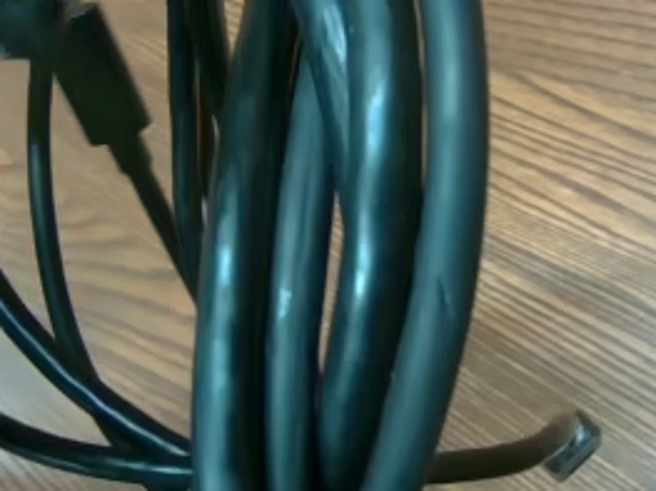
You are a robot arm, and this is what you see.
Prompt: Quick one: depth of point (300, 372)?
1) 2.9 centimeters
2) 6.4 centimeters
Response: 2

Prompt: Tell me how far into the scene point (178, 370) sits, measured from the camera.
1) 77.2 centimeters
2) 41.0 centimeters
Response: 2

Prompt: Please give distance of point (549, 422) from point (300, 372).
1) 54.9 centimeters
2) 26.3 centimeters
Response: 2

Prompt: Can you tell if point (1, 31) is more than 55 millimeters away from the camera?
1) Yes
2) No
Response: 1

